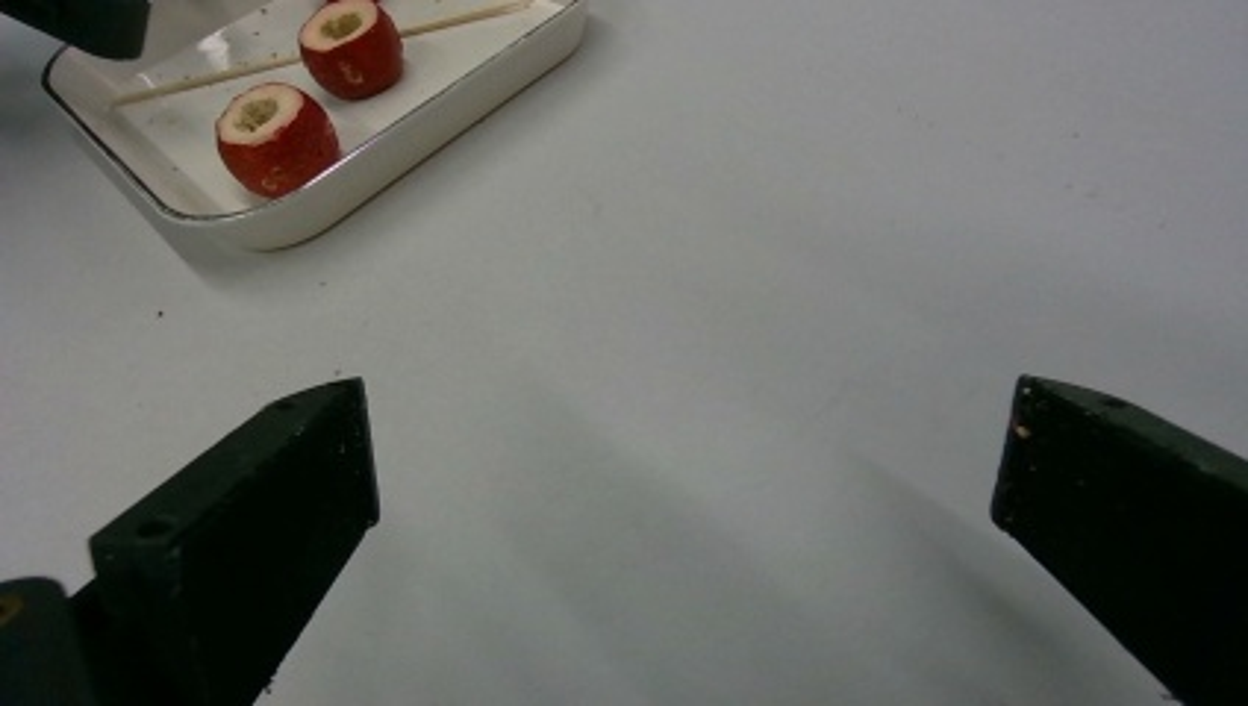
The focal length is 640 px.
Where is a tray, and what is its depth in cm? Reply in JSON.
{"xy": [445, 110], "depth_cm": 17.6}
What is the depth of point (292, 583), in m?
0.07
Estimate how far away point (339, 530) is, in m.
0.08
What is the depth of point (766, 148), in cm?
17.1
